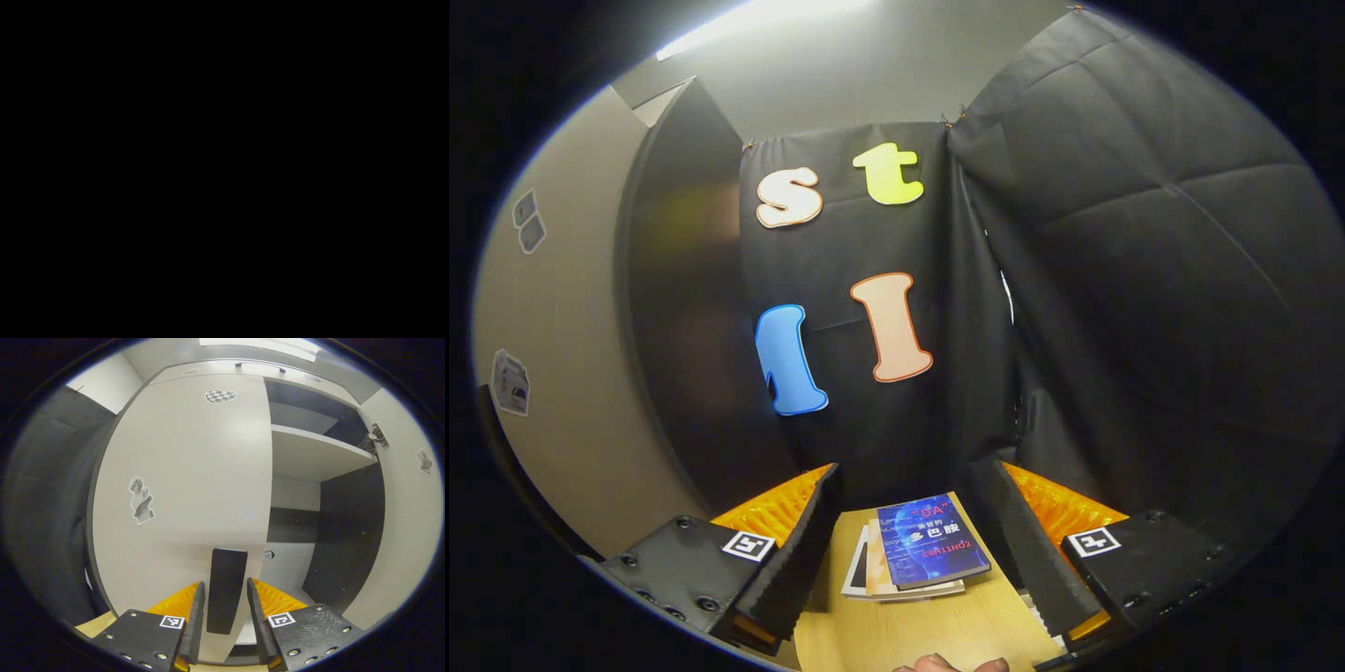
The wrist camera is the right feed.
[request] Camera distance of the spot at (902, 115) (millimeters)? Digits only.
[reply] 815
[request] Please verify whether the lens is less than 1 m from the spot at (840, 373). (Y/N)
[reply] Y
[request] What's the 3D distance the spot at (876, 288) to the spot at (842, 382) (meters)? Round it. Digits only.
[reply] 0.29
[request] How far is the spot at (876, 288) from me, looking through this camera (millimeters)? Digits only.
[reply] 780
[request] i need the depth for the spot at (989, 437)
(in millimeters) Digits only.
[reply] 785
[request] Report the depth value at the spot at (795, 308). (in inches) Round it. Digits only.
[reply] 28
